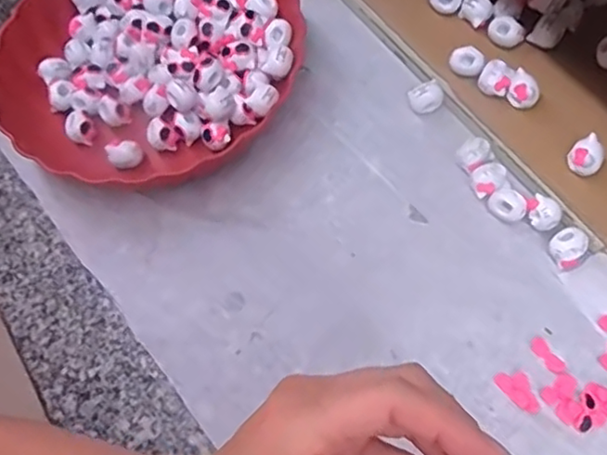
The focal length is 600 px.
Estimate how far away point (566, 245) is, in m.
0.397
